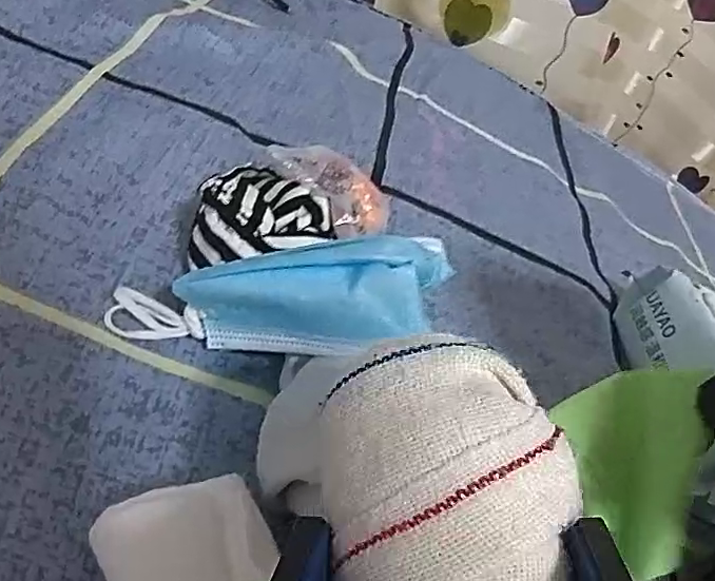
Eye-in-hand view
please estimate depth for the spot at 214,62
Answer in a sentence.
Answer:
Seen from the camera, the spot at 214,62 lies at a depth of 36.7 centimetres.
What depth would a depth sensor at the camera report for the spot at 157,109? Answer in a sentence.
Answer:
The depth of the spot at 157,109 is 31.0 centimetres.
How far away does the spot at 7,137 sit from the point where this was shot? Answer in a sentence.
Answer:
The photo places the spot at 7,137 at a depth of 25.1 centimetres.
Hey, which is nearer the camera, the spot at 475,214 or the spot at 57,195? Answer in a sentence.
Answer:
Of the spot at 475,214 and the spot at 57,195, nearest the camera position is the spot at 57,195.
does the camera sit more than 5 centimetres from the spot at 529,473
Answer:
Yes.
